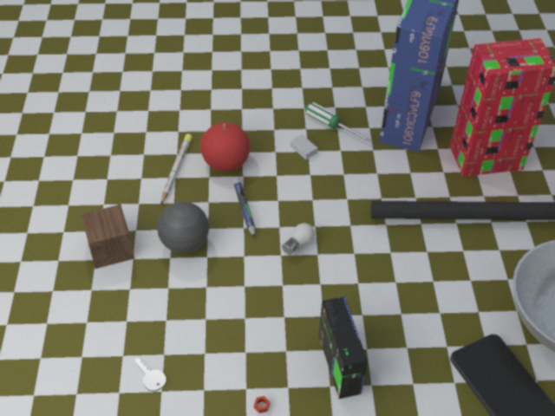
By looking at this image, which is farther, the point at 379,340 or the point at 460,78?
the point at 460,78

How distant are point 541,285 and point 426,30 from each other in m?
0.353

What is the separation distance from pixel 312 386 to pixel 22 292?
1.245 ft

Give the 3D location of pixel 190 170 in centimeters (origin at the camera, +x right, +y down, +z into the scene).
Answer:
(-12.4, -5.4, 112.4)

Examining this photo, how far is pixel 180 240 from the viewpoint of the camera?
980 mm

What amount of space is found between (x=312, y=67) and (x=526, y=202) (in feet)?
1.378

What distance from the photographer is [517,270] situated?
3.067 ft

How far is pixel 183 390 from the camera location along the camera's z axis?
0.893 meters

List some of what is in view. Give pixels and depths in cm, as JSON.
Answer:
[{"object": "ball", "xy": [183, 227], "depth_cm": 97.6}, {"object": "marker", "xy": [244, 205], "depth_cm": 106.5}]

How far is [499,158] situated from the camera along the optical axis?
1102mm

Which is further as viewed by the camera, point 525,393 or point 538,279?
point 538,279

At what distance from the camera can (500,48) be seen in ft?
3.330

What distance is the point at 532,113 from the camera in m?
1.047

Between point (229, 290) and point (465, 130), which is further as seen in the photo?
point (465, 130)

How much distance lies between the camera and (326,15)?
1377 mm

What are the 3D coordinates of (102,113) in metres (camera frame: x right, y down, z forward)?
(-0.267, -0.145, 1.202)

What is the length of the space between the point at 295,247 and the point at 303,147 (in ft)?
0.621

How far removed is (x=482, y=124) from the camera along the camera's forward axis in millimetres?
1046
